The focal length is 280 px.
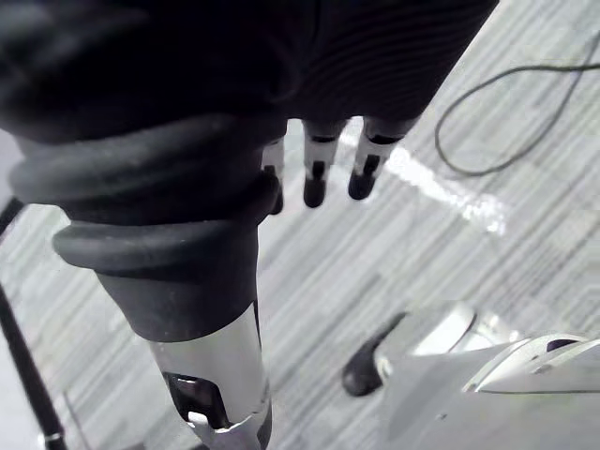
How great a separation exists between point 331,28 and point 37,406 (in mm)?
1133

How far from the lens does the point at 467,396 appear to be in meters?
0.199

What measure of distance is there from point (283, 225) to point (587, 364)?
55.8cm

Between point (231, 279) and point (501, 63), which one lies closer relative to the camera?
point (231, 279)

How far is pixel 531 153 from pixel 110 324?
3.466 feet

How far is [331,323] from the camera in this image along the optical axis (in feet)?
1.909

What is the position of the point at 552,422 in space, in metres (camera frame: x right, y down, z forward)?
(0.121, 0.087, 0.128)

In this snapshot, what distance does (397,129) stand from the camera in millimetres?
107

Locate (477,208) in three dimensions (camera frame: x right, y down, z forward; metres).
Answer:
(0.353, -0.051, 0.539)

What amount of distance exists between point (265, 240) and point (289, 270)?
95mm

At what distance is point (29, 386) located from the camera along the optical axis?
798mm

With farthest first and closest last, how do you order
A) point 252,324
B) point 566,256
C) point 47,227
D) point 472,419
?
1. point 47,227
2. point 566,256
3. point 472,419
4. point 252,324

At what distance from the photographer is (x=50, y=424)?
29.85 inches

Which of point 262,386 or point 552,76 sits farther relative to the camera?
point 552,76

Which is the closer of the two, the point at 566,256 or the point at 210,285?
the point at 210,285

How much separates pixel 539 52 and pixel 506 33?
0.079m

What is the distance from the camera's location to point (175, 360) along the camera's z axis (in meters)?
0.072

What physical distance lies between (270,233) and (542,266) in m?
0.522

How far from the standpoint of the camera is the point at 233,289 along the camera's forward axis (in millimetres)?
68

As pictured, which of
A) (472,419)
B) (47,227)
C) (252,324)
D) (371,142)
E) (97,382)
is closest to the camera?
(252,324)

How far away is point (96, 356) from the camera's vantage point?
2.544 feet

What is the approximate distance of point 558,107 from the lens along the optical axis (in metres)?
0.524

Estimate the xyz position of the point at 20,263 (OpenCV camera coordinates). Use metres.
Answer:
(-0.956, 0.101, 0.993)
